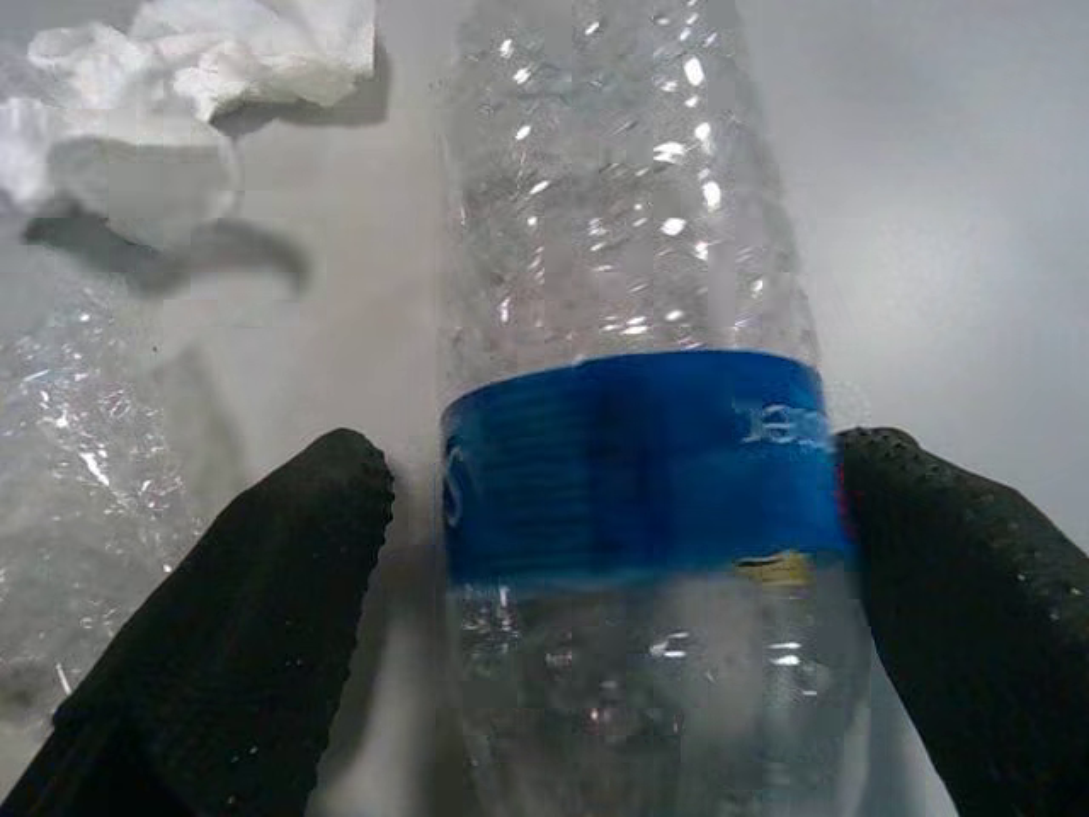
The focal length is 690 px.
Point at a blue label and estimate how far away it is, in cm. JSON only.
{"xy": [633, 467], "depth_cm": 7.4}
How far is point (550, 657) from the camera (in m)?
0.080
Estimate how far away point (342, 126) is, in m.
0.145
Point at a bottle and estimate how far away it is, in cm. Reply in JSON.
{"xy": [659, 628], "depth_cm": 7.7}
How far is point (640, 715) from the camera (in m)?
0.075
